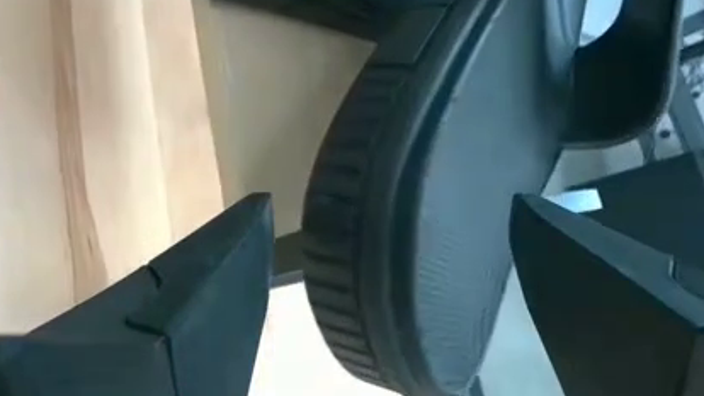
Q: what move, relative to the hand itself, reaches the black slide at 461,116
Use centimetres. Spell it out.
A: Two centimetres right, then one centimetre up, then four centimetres forward
